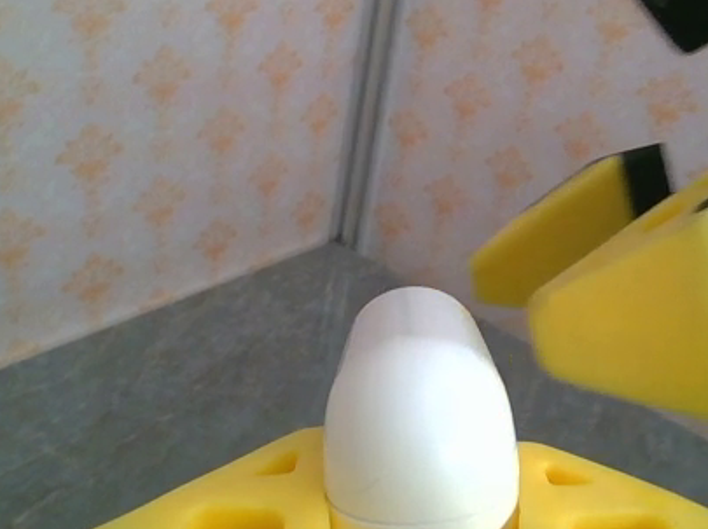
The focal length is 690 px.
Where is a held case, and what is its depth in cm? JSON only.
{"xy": [416, 447], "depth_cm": 6.9}
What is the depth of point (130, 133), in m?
0.609
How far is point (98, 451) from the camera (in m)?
0.501
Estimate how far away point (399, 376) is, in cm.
7.4
